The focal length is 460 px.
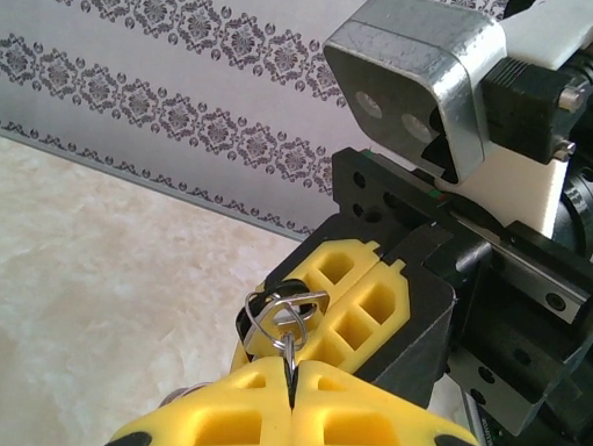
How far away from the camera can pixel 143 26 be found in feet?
1.935

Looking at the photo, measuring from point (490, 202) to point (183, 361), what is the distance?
0.341 meters

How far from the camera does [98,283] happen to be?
45.3 cm

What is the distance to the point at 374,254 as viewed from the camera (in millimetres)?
142

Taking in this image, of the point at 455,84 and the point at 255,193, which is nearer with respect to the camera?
the point at 455,84

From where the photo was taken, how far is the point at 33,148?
59.6 centimetres

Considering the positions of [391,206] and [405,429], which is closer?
[405,429]

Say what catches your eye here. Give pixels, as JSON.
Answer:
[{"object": "small ring", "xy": [288, 307]}]

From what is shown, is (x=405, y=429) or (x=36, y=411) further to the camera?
(x=36, y=411)

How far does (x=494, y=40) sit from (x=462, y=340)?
0.102m

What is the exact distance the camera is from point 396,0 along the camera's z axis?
11.5cm

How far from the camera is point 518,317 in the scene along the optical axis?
0.465ft

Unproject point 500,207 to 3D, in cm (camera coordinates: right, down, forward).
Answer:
(6.5, -0.5, 14.6)

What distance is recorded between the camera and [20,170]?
0.551 metres

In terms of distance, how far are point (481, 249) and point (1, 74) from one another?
733 millimetres

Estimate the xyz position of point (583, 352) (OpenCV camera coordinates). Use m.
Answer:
(0.087, 0.039, 0.139)

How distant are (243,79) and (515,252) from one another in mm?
535

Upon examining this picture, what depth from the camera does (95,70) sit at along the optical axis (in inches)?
24.66
